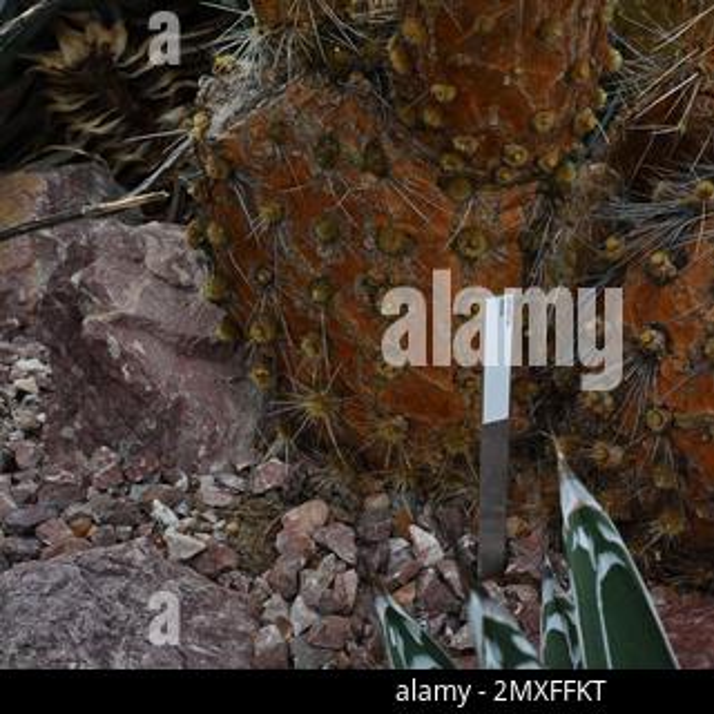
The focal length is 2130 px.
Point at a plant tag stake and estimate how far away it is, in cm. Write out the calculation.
Position in the image: (496, 433)
Opposite edges: (491, 576), (500, 297)
Size in the image = sqrt((500 - 491)^2 + (576 - 297)^2) = 279 px
Actual size ≈ 17.0 cm
Depth = focal length * actual size / size in the image = 2130 * 17.0 / 279 = 129.8 cm
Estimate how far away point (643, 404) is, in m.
1.349
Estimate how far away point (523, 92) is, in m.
1.283
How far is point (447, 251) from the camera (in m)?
1.350
